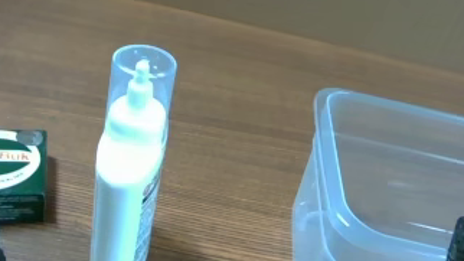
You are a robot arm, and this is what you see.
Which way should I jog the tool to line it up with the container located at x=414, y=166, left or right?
right
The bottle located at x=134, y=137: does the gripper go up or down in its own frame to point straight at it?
down
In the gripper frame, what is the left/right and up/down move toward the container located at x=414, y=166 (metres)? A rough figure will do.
right: 0.13 metres, down: 0.13 metres
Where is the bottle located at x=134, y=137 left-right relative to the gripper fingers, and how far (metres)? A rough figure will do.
left: 0.04 metres
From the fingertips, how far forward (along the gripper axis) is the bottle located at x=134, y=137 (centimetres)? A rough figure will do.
roughly 11 centimetres
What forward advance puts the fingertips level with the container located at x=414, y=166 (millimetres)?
roughly 196 millimetres
